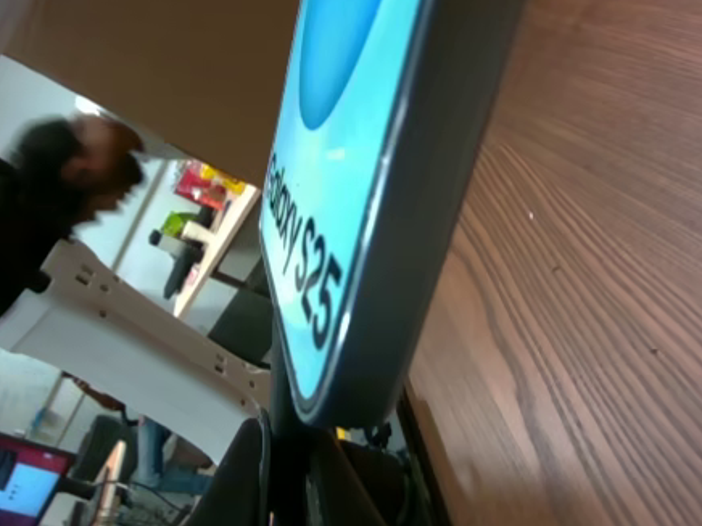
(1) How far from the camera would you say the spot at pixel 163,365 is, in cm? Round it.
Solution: approximately 31 cm
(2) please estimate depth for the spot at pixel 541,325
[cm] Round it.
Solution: approximately 42 cm
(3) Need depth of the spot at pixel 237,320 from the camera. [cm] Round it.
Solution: approximately 295 cm
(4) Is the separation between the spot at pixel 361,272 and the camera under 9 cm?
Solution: yes
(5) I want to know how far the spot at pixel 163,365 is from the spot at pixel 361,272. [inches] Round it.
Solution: approximately 12 in
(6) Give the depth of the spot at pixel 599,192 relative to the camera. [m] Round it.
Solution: approximately 0.43 m
